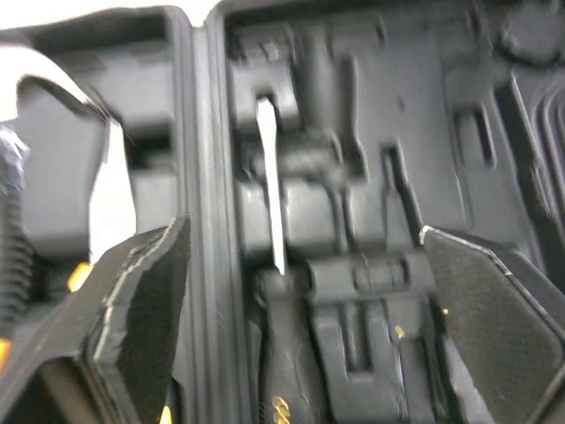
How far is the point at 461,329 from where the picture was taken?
0.279 feet

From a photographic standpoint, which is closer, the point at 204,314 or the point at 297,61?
the point at 204,314

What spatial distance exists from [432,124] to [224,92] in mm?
94

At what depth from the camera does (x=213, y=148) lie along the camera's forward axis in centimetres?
14.9

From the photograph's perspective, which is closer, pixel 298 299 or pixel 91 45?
pixel 298 299

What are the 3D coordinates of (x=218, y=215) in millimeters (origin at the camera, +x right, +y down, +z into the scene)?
(-26, 2, 142)

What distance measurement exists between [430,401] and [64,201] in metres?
0.174

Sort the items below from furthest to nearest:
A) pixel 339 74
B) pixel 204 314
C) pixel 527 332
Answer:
pixel 339 74, pixel 204 314, pixel 527 332

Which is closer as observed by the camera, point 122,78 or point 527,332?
point 527,332

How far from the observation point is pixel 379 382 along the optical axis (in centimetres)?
13.3

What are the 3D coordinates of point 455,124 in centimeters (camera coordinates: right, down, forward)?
(7.7, -3.8, 15.2)

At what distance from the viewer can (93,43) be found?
170 mm

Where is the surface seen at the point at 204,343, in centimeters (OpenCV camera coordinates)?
(-3.0, 5.1, 13.2)

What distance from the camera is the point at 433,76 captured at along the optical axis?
157 mm

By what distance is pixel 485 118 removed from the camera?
0.150m

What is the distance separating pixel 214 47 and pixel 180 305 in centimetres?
12.3

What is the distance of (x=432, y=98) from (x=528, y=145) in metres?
0.044

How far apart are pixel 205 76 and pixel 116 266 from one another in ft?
0.377

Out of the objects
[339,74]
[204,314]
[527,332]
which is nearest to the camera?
[527,332]

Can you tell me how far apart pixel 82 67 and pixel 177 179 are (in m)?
0.082

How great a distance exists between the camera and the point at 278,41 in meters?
0.167

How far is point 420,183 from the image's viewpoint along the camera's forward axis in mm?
148

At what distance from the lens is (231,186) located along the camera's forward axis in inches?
5.68
